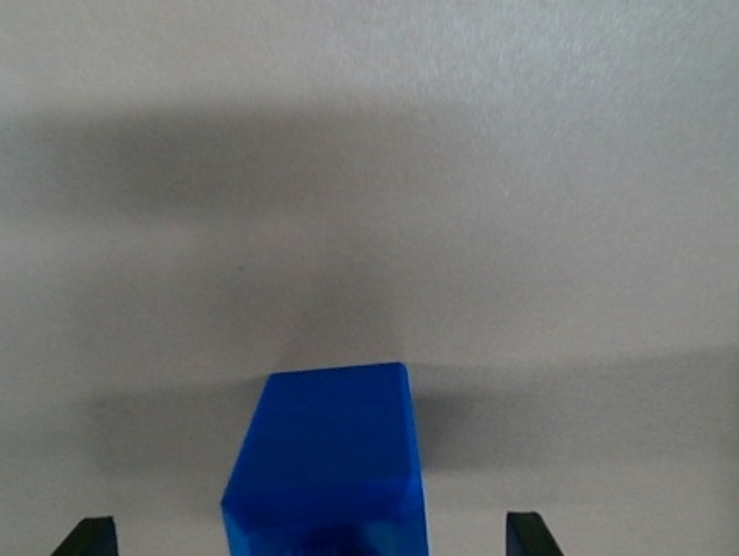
The camera depth at the point at column 451, row 58 is one hundred eighty-six millimetres.
The z-distance from the camera to the point at column 636, row 272 is two hundred two millimetres.
The camera is separated from the point at column 607, row 128 by one hundred ninety-one millimetres.
